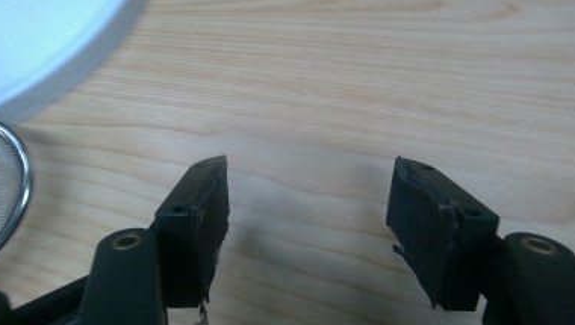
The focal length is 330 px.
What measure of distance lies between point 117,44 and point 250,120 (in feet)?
0.293

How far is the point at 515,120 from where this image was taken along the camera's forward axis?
0.427 ft

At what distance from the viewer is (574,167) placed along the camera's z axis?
0.119 meters

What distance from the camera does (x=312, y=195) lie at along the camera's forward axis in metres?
0.120

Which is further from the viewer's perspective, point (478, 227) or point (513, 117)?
point (513, 117)

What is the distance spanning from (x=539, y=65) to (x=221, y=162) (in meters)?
0.141

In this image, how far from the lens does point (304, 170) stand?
0.125 meters

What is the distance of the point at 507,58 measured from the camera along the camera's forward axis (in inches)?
5.74

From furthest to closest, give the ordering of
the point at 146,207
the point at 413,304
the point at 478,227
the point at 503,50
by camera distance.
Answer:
the point at 503,50, the point at 146,207, the point at 413,304, the point at 478,227

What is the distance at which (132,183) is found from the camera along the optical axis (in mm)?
127

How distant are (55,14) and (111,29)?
0.119ft

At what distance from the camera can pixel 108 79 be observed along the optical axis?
15.6cm

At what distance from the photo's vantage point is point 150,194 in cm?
12.4

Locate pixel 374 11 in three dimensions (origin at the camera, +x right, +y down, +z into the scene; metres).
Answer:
(0.043, -0.076, 0.167)

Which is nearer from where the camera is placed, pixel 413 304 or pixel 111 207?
pixel 413 304

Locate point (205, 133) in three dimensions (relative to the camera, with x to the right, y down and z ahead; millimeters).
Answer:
(-35, -12, 137)

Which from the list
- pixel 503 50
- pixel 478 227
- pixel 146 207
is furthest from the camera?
pixel 503 50

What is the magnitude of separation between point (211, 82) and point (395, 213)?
0.329 feet

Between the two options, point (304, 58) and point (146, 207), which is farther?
point (304, 58)

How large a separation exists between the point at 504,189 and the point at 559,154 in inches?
1.03

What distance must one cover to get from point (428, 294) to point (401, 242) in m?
0.019

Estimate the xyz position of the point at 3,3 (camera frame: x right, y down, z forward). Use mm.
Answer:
(-157, -88, 177)

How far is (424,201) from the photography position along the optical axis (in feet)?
0.256
